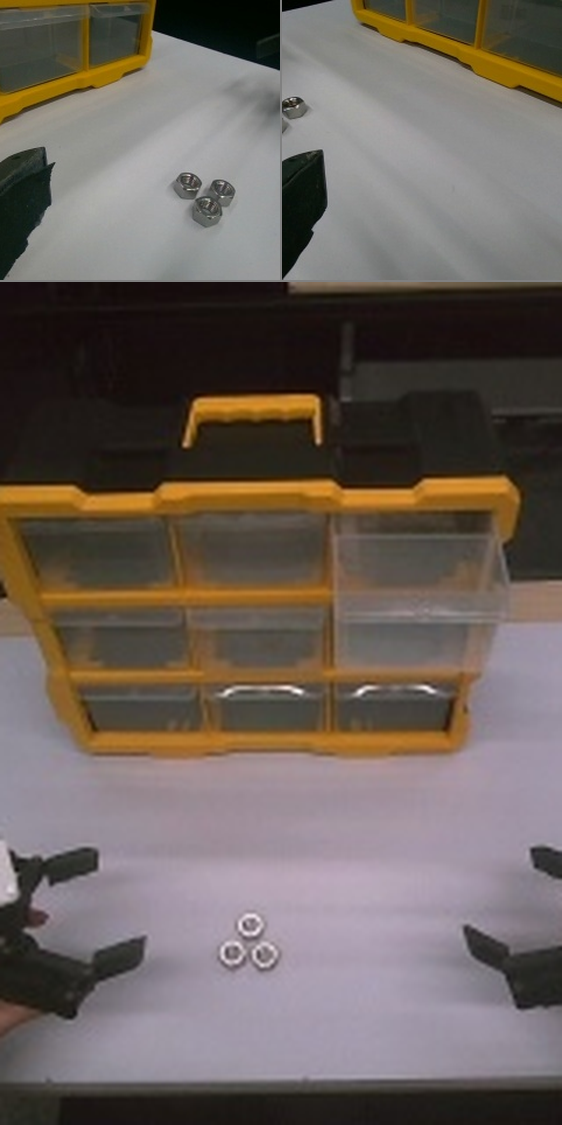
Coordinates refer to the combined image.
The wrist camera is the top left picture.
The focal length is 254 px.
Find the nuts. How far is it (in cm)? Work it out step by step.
Position in the image: (208, 214)
Endpoints: (207, 196), (207, 227)
Apparent size = 227 - 196 = 31 px
Actual size ≈ 2.4 cm
Depth = focal length × actual size / apparent size = 254 × 2.4 / 31 = 19.7 cm
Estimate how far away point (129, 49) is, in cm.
39.6
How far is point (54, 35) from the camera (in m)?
0.28
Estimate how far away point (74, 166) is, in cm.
23.1
